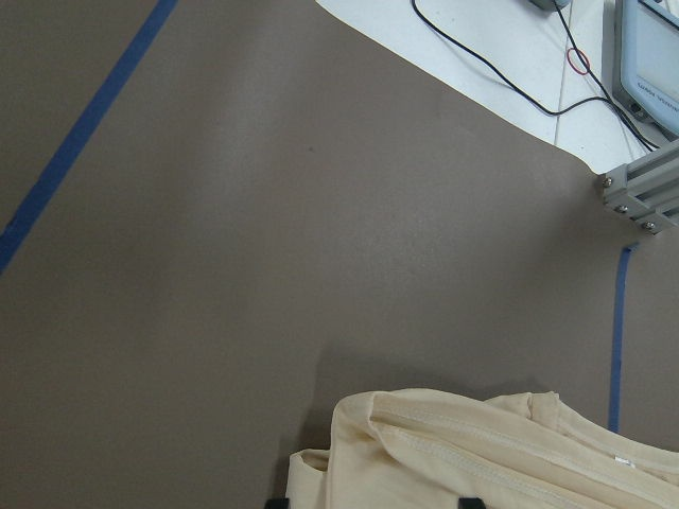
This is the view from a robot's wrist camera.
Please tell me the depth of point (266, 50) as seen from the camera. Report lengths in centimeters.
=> Approx. 33.4 cm.
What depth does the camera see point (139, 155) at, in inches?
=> Approx. 10.9 in.
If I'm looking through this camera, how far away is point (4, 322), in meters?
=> Approx. 0.228 m.
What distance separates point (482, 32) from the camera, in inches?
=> Approx. 23.8 in.
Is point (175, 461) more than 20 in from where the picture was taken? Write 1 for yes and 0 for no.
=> 0
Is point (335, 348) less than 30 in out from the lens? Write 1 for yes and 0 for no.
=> 1
